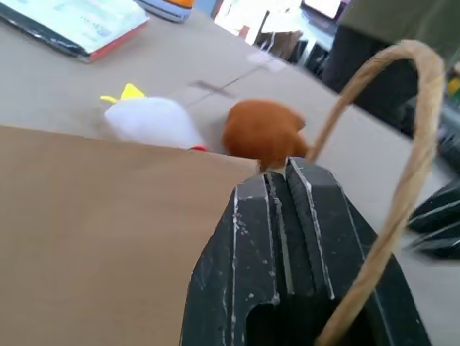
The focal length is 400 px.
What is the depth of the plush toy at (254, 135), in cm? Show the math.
True size ~ 7.6 cm
Opposite edges: (223, 135), (300, 135)
Size in the image = 300 - 223 = 77 px
Distance from the camera = focal length * true size / size in the image = 400 * 7.6 / 77 = 39.5 cm
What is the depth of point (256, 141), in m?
0.37
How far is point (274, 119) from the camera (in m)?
0.38
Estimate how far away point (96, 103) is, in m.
0.36
